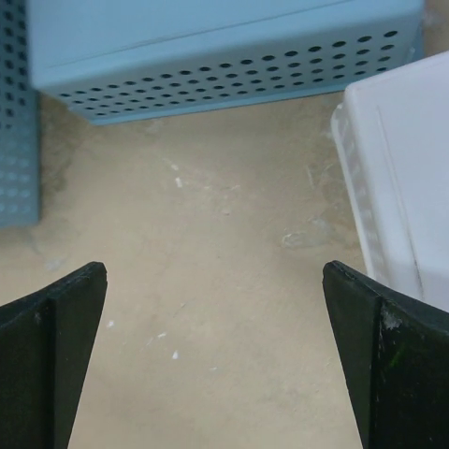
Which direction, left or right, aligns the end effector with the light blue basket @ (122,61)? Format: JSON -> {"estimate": "left"}
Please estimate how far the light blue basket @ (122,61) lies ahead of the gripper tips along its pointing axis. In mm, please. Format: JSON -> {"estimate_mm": 165}
